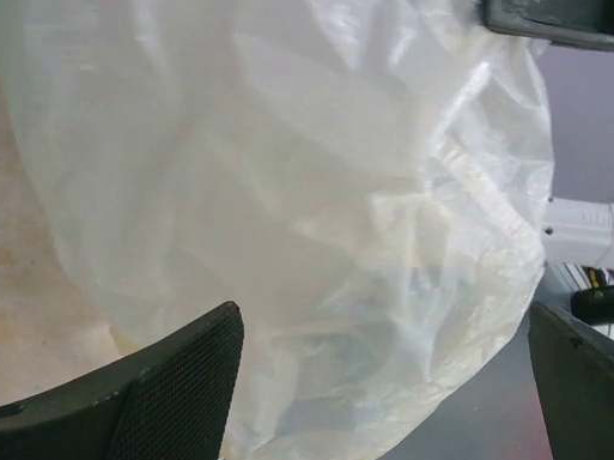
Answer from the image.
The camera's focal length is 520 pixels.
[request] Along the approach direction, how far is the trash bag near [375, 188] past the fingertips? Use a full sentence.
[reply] Only counting the approach direction, the trash bag near [375, 188] is forward of the fingertip plane by 4.8 cm.
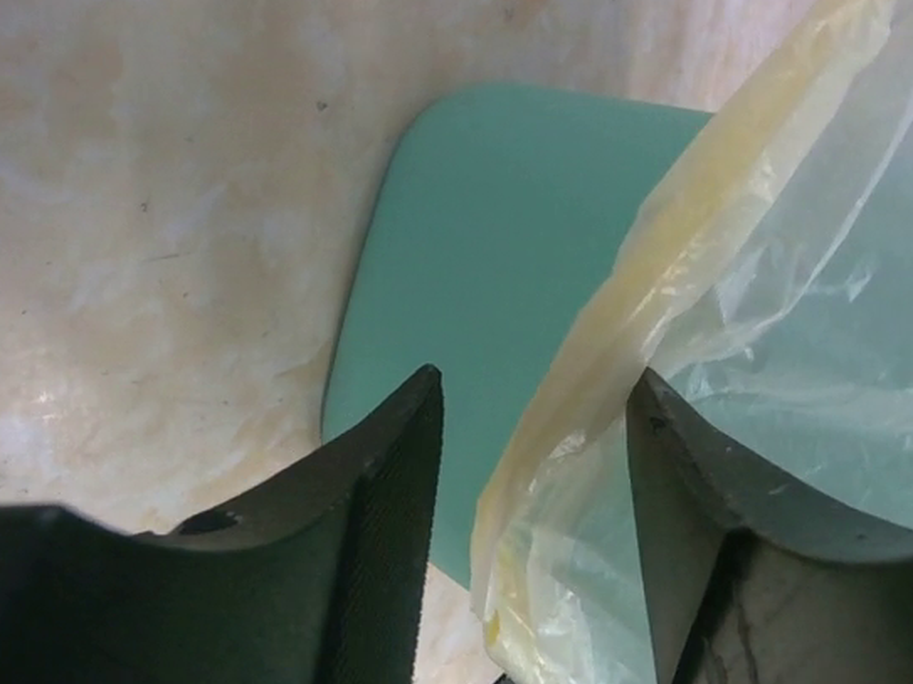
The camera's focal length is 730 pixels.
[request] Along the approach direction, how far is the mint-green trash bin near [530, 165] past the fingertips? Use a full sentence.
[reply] Only counting the approach direction, the mint-green trash bin near [530, 165] is forward of the fingertip plane by 10.0 cm.
